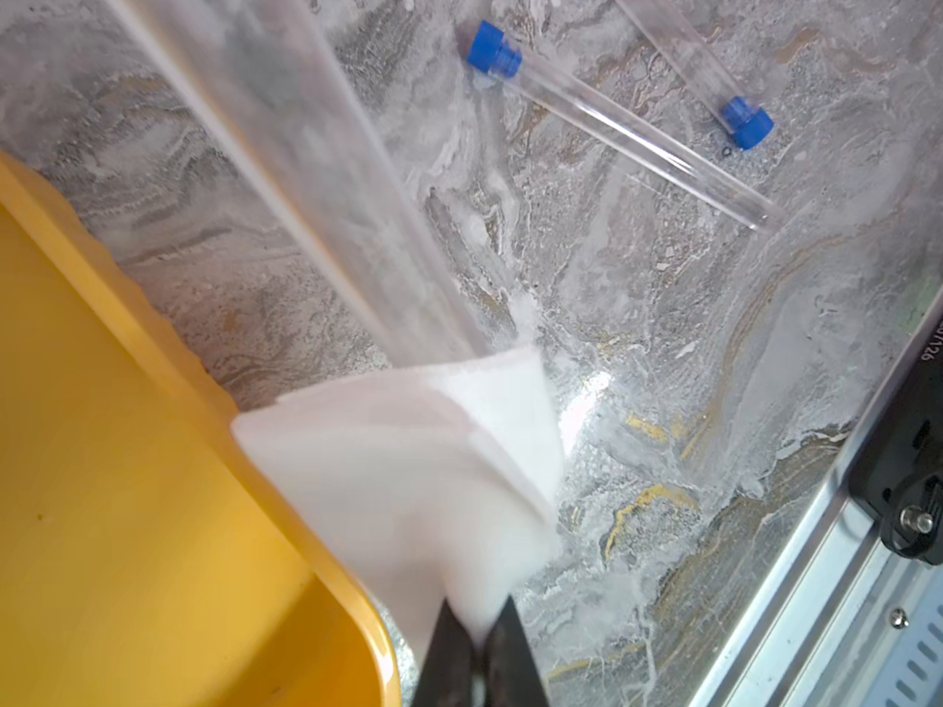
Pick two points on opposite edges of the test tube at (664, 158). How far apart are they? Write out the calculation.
Real size ~ 15.8 cm
Opposite edges: (474, 39), (770, 225)
Apparent size = sqrt((770 - 474)**2 + (225 - 39)**2) = 350 px
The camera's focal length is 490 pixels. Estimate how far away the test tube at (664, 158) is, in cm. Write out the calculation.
Depth = focal length * real size / apparent size = 490 * 15.8 / 350 = 22.1 cm
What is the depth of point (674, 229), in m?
0.227
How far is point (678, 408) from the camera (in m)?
0.230
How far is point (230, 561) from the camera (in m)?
0.185
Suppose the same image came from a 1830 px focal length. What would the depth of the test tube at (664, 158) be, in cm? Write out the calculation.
Depth = focal length * real size / apparent size = 1830 * 15.8 / 350 = 82.6 cm
